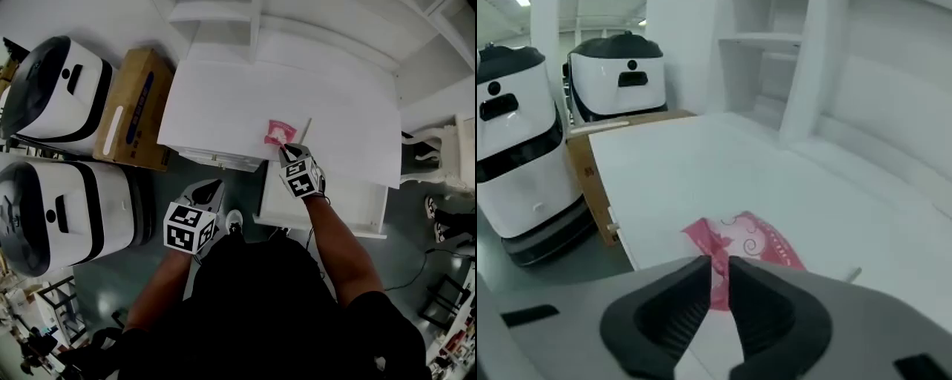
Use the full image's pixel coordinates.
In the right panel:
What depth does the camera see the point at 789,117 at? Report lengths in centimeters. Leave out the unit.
34.9

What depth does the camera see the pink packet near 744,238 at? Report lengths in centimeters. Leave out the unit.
15.9

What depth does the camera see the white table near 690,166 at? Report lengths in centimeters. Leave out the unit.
30.1

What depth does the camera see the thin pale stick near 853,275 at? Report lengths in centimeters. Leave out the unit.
16.3

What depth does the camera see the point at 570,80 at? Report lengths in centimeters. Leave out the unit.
71.6

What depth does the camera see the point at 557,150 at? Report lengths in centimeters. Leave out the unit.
66.6

